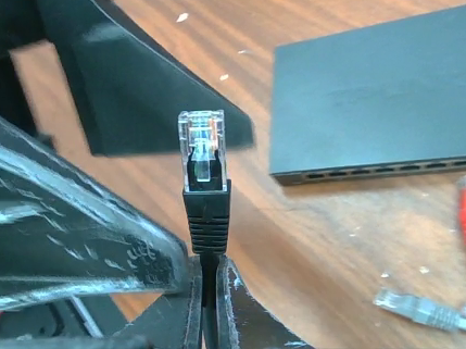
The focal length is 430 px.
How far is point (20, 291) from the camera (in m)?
0.11
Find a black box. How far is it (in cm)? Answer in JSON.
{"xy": [440, 90], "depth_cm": 25.1}
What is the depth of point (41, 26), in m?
0.17
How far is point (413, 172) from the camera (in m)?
0.27
